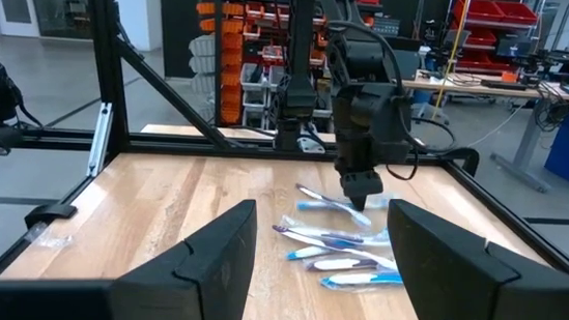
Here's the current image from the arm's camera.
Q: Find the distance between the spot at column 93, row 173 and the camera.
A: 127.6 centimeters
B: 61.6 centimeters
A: B
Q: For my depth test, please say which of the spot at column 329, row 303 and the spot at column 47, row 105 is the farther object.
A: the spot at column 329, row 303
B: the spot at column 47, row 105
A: B
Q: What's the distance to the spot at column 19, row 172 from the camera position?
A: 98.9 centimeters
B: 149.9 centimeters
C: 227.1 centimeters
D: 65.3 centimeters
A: C
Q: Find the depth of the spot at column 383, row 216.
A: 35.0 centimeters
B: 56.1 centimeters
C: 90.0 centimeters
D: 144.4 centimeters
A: B
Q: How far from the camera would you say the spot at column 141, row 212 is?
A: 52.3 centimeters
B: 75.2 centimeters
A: A
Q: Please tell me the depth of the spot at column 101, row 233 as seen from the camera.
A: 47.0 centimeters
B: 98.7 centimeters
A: A
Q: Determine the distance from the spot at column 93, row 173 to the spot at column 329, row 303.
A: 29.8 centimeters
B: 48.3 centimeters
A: B
